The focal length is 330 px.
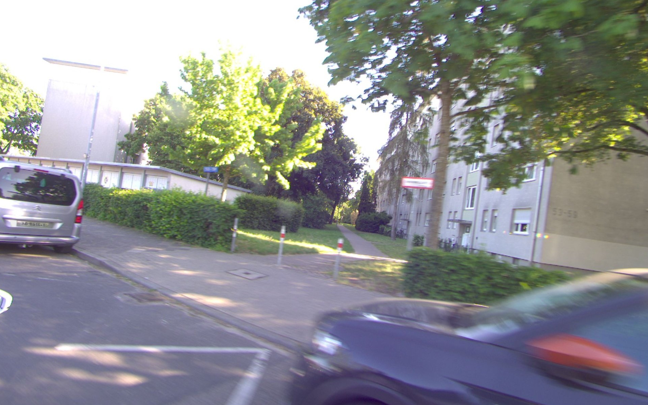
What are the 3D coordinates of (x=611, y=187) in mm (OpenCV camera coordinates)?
(13094, -649, 15233)

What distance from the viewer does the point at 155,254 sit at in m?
7.97

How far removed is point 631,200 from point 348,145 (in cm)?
2490

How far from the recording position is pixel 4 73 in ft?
118

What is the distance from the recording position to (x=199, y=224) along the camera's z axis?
9.68m

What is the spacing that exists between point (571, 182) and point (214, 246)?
15.7 meters

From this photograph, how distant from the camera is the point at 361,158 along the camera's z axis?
207 feet

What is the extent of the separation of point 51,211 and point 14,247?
1.48 meters

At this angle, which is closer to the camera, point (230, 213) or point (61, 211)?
point (61, 211)

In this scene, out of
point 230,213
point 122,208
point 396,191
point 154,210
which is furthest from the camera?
point 396,191

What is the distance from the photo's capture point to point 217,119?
12.0 meters

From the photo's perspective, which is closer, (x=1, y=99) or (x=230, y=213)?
(x=230, y=213)

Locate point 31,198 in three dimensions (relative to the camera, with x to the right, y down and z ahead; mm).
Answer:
(-5641, -68, 6465)

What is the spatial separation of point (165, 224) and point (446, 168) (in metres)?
8.35

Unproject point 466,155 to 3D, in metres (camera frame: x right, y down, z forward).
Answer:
(3.68, -1.16, 8.70)

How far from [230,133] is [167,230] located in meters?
3.78

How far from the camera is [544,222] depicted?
50.2 ft

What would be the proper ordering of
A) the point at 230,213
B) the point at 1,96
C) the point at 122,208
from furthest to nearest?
1. the point at 1,96
2. the point at 122,208
3. the point at 230,213

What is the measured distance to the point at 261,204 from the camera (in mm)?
18499

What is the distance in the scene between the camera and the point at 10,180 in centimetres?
626

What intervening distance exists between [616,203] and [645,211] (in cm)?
135

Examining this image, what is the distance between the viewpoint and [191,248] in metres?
9.41

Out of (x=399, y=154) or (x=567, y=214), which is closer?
(x=567, y=214)
